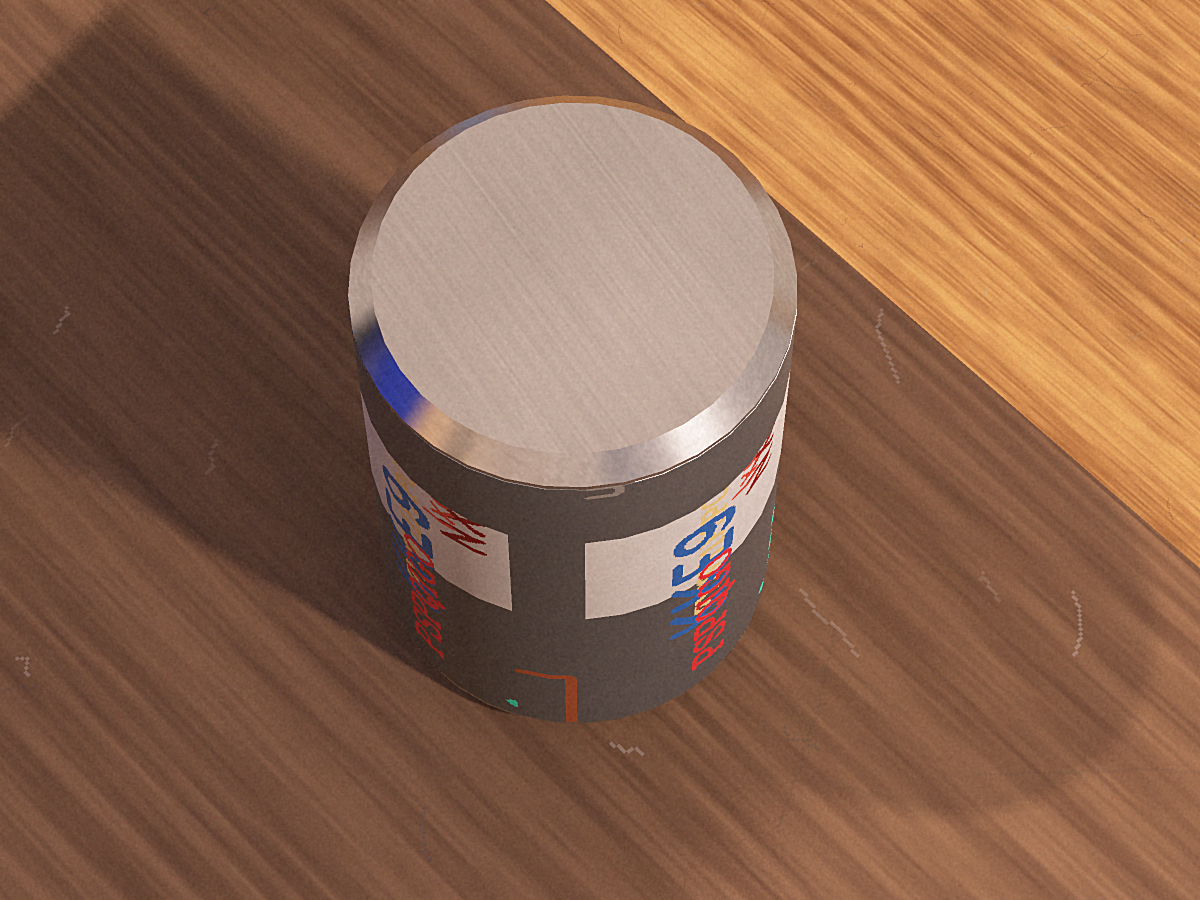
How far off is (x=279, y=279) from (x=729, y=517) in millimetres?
142

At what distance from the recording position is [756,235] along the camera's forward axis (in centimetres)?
52.6

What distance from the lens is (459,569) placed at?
552 millimetres

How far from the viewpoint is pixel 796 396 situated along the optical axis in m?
0.637

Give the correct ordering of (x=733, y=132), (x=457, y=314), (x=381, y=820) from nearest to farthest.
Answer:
(x=457, y=314) < (x=381, y=820) < (x=733, y=132)

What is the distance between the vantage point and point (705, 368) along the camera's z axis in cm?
51.5

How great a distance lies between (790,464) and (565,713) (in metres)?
0.072

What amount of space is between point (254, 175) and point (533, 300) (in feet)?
0.509

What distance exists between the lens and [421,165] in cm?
53.2

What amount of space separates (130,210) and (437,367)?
16.1 cm

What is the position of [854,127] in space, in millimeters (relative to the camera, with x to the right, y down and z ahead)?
(127, -161, 1597)

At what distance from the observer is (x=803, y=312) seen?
645 millimetres

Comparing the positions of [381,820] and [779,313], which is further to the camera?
[381,820]

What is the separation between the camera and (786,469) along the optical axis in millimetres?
630

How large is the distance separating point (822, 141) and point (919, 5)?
0.097 m

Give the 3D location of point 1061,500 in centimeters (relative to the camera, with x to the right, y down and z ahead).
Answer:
(9.0, 1.0, 62.7)

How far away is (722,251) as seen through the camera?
20.66 inches

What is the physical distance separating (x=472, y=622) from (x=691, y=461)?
0.242 feet

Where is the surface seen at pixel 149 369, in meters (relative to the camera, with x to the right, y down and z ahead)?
(-0.090, -0.016, 0.639)

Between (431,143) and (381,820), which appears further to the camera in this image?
(381,820)

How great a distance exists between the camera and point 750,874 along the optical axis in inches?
23.32

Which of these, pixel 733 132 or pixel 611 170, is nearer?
pixel 611 170

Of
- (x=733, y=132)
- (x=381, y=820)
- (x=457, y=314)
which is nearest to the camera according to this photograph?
(x=457, y=314)
